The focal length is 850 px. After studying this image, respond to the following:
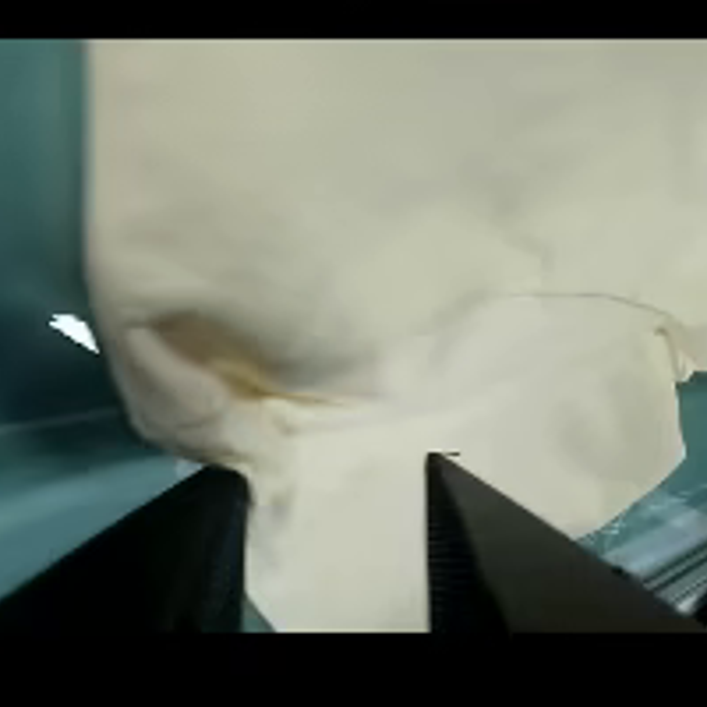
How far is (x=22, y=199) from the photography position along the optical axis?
0.116m

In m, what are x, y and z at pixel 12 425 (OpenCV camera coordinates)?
(-0.055, 0.012, 0.136)

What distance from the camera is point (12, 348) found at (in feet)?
0.422

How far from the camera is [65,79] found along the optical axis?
11.1 cm

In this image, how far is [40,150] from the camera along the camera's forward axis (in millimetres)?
114

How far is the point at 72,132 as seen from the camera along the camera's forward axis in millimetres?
115

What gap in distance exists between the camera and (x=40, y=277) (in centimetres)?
12.5

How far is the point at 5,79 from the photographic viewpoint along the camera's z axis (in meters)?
0.106

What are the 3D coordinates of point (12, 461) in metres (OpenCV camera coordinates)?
(-0.057, 0.018, 0.141)

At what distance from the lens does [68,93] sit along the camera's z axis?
0.368 ft

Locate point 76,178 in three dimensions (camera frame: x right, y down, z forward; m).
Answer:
(-0.039, -0.025, 0.119)

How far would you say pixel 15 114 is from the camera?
0.359 feet
